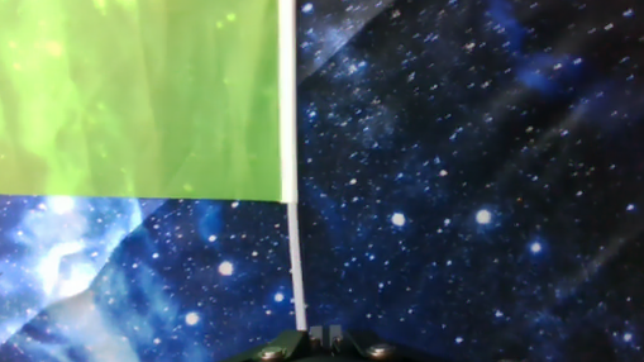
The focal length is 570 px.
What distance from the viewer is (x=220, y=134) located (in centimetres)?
36.1

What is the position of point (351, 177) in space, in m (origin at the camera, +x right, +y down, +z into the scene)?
(0.018, -0.002, 0.360)

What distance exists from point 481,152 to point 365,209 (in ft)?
0.267

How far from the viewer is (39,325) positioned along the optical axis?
367 mm

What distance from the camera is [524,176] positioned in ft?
1.169

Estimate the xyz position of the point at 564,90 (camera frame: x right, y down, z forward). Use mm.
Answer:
(151, -56, 354)

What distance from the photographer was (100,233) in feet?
1.197

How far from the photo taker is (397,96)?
0.357 m

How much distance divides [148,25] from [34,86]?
3.17 inches

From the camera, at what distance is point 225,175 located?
361 mm

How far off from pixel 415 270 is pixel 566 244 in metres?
0.096

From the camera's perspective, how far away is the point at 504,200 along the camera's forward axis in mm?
357

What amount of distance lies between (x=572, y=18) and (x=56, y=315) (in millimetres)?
373

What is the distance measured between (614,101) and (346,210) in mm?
180

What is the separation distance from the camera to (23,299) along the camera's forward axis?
1.205ft

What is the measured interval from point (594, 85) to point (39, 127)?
346 mm

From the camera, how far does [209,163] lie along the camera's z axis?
0.361 metres

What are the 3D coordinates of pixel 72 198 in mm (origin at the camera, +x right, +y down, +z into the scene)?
(-156, 11, 364)
